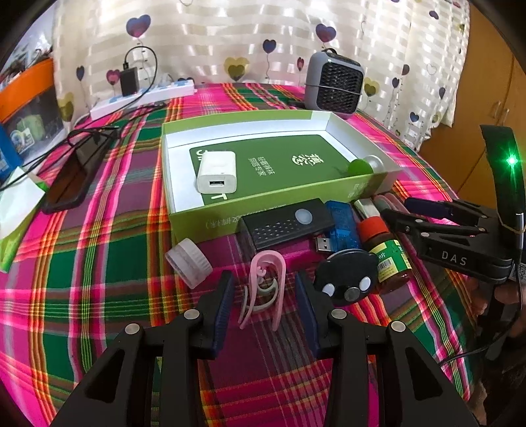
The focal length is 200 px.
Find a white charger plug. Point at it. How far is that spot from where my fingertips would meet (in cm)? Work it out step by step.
Where the fingertips would meet: at (262, 276), depth ≈ 13.1 cm
White charger plug: at (216, 175), depth ≈ 15.6 cm
Ahead = object depth - fingertip depth = 15.6 - 13.1 = 2.5 cm
Right of the fingertips ≈ -3.6 cm
Down from the fingertips ≈ -7.3 cm
Total distance = sqrt(ahead^2 + right^2 + down^2) = sqrt(2.5^2 + (-3.6)^2 + (-7.3)^2) = 8.5 cm
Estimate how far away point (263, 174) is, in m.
0.19
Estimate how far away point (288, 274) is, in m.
0.13
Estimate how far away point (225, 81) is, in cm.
44.8
